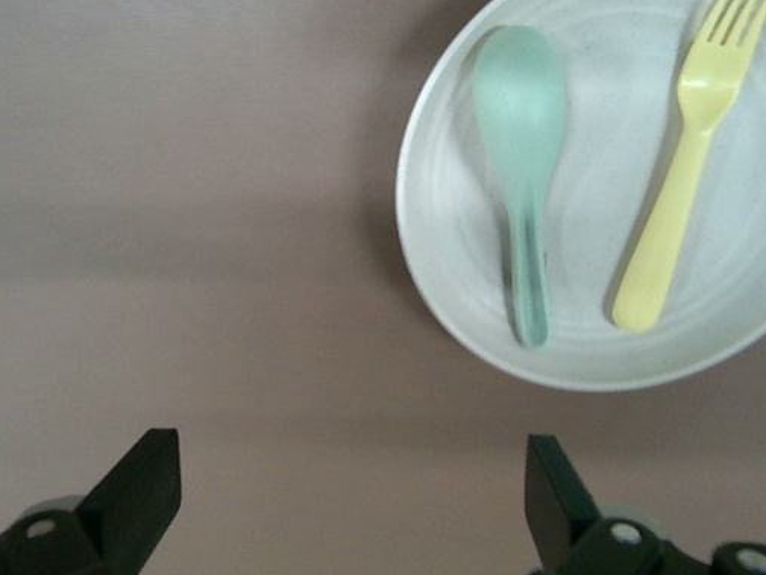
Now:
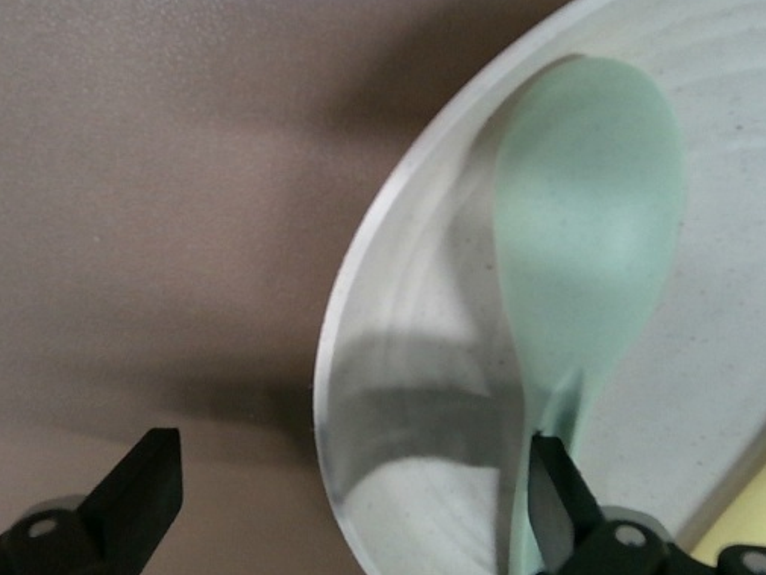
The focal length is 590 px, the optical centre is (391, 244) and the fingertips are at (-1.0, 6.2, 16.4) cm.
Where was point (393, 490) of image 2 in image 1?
[445, 273]
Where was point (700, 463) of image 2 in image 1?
[610, 236]
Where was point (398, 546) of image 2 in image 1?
[452, 305]
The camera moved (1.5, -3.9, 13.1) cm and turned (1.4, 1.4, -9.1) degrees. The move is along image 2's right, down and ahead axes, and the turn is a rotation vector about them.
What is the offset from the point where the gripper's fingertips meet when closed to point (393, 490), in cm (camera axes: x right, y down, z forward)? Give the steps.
In image 1: (445, 273)
Lens distortion: small
Without the rotation = (445, 273) rotated by (-1.4, -1.4, 9.1) degrees = (424, 294)
Disparity in y = 294 - 490 = -196 px
Pixels from centre = 294 - 244 = 50 px
Depth = (focal length × move down - pixels from centre × move ahead) / disparity = (590 × (-3.9) - 50 × 13.1) / (-196) = (-2301 - 655) / (-196) = -2956 / (-196) = 15.1 cm
Right of the camera = (x - centre x) × depth / focal length = (393 - 391) × 15.1 / 590 = 0.1 cm
Down from the camera = (y - centre y) × depth / focal length = (490 - 244) × 15.1 / 590 = 6.3 cm
From the fingertips = (right, down, depth) - fingertips = (0.1, 6.3, 15.1) - (-1.0, 6.2, 16.4) = (1.1, 0.1, -1.3) cm
Between the fingers? yes
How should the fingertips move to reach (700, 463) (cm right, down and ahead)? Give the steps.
In image 1: (610, 236)
Lens distortion: small
Without the rotation = (610, 236) rotated by (-1.4, -1.4, 9.1) degrees = (591, 284)
Disparity in y = 284 - 463 = -179 px
Pixels from centre = 284 - 244 = 40 px
Depth = (focal length × move down - pixels from centre × move ahead) / disparity = (590 × (-3.9) - 40 × 13.1) / (-179) = (-2301 - 524) / (-179) = -2825 / (-179) = 15.8 cm
Right of the camera = (x - centre x) × depth / focal length = (700 - 391) × 15.8 / 590 = 8.3 cm
Down from the camera = (y - centre y) × depth / focal length = (463 - 244) × 15.8 / 590 = 5.9 cm
From the fingertips = (right, down, depth) - fingertips = (8.3, 5.9, 15.8) - (-1.0, 6.2, 16.4) = (9.3, -0.3, -0.6) cm
Between the fingers? no
